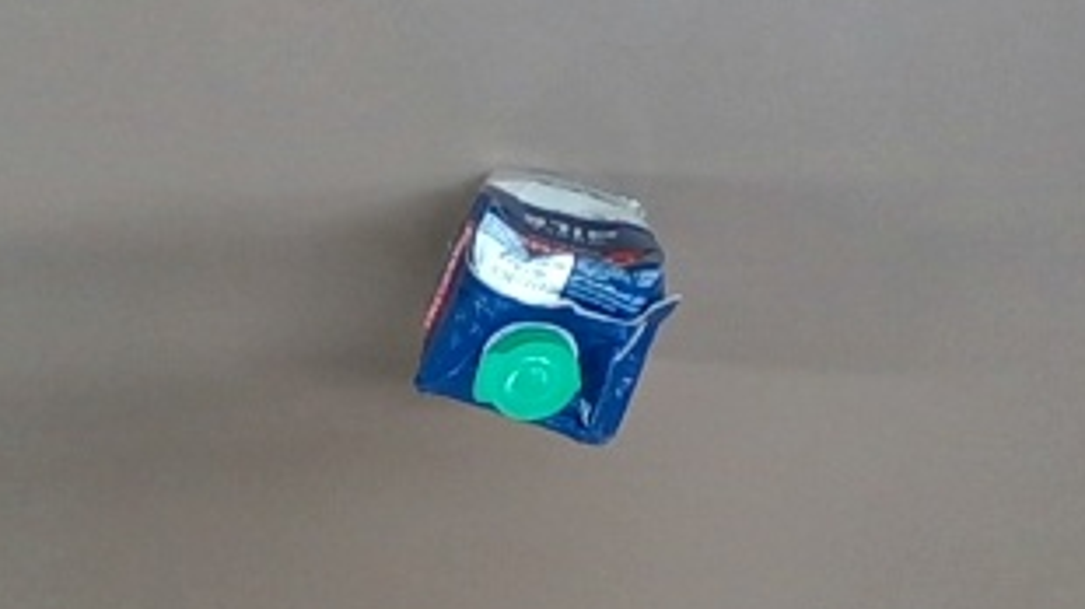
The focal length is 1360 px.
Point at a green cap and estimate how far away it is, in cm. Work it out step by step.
Location: (533, 376)
Opposite edges: (480, 358), (578, 383)
Size in pixels = sqrt((578 - 480)^2 + (383 - 358)^2) = 101 px
Actual size ≈ 3.4 cm
Distance from the camera = focal length * actual size / size in pixels = 1360 * 3.4 / 101 = 45.8 cm
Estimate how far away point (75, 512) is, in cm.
66.5
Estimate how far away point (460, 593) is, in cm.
66.3
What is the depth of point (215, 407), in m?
0.657
